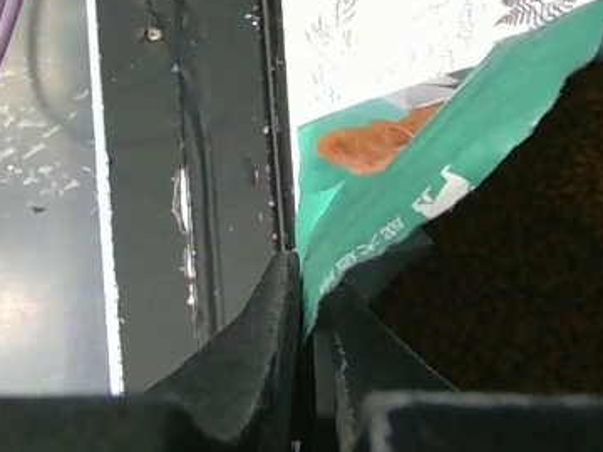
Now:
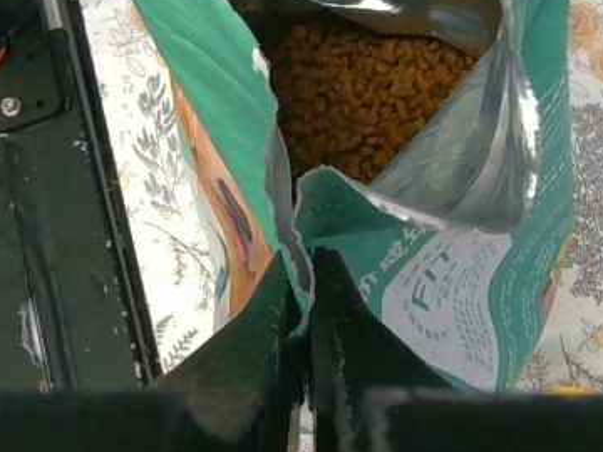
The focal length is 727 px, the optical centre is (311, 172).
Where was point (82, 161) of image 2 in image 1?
[251, 37]
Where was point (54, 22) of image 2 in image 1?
out of view
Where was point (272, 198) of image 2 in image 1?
moved
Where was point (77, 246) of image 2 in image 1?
[235, 126]
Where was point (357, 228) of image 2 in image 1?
moved
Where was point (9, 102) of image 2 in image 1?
out of view
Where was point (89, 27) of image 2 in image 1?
out of view
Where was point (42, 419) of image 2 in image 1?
on the gripper
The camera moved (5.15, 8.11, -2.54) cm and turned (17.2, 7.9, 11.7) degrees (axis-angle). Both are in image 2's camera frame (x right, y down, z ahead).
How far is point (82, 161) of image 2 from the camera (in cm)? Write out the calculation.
Same point in image 1: (251, 37)
Lens distortion: small
With the camera's turn undone = (251, 37) rotated by (-17.2, -7.9, -11.7) degrees = (145, 281)
Shift in y = 281 - 161 = 120 px
Pixels from centre = 281 - 172 = 109 px
Depth = (focal length * move down - pixels from centre * move ahead) / shift = (727 * 8.11 - 109 * (-2.54)) / 120 = (5895.97 - (-276.86)) / 120 = 6172.83 / 120 = 51.4 cm
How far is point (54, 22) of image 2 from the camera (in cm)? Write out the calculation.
Same point in image 1: out of view, so can't triangulate
Depth ~ 55.4 cm
